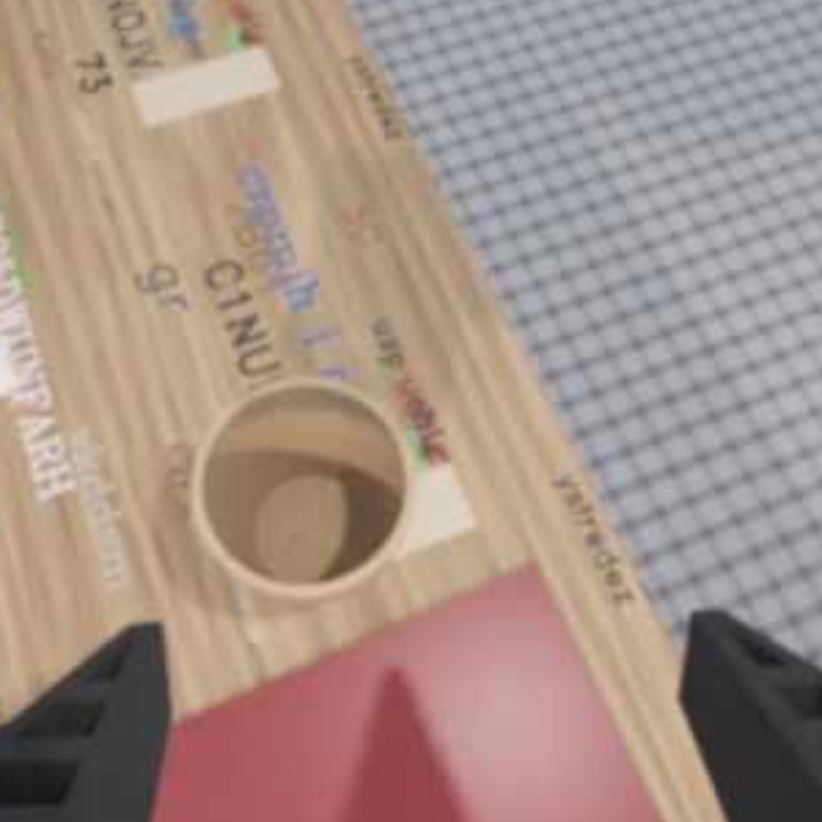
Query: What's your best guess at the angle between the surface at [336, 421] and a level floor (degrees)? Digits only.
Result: 85
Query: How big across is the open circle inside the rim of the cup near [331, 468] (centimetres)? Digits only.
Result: 5
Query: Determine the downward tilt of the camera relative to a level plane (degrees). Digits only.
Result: 70
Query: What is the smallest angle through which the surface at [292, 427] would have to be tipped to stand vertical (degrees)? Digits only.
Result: 6
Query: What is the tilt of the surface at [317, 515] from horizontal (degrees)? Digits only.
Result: 0
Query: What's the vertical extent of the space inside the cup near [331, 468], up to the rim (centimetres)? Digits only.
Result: 6
